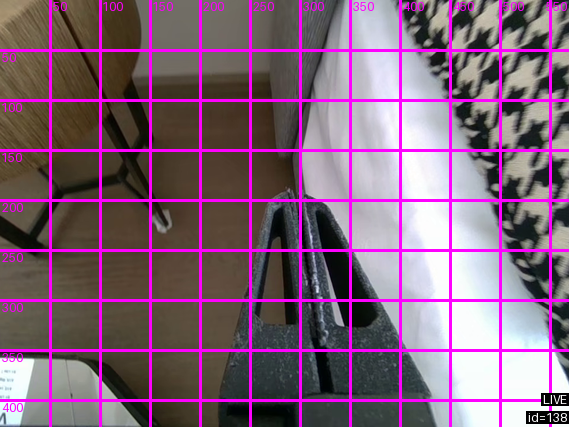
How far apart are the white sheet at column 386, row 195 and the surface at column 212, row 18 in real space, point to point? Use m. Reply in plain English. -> ~0.644 meters
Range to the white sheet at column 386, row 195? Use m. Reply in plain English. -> I'd say 0.319 meters.
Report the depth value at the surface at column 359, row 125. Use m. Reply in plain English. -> About 0.369 meters from the camera.
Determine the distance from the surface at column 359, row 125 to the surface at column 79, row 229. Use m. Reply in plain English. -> Close to 0.682 meters.
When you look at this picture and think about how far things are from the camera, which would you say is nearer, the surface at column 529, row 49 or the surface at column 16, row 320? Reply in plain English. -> Looks like the surface at column 529, row 49.
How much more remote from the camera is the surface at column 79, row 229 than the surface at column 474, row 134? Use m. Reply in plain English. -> 0.567 meters behind.
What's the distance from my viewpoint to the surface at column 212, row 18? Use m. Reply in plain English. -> Close to 0.779 meters.
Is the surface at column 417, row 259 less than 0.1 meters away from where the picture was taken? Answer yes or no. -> no
